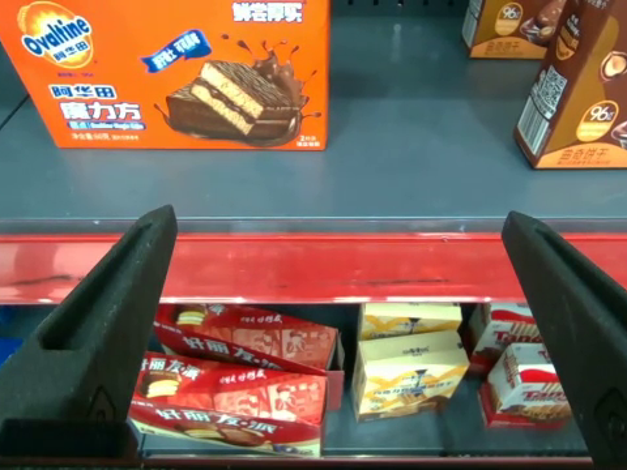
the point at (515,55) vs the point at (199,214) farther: The point at (515,55).
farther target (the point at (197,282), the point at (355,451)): The point at (355,451).
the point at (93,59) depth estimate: 26.0 centimetres.
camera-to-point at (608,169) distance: 27.0 centimetres.
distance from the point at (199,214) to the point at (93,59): 11.7 centimetres.
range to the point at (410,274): 24.3 centimetres.
